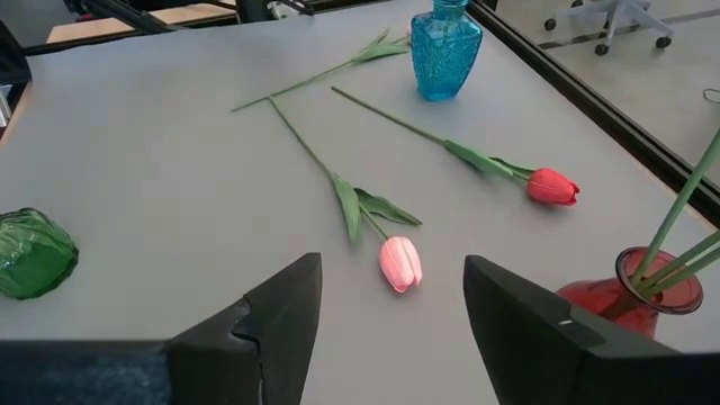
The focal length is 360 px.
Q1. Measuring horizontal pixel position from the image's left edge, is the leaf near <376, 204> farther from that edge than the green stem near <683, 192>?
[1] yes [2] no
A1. [2] no

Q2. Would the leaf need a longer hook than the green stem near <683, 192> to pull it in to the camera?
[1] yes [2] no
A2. [1] yes

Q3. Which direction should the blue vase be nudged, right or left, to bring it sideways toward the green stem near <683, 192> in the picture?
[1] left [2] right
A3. [2] right

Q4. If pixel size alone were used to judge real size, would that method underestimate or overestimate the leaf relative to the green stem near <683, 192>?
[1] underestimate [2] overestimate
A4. [1] underestimate

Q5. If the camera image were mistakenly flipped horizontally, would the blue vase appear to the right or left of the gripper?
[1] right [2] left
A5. [2] left

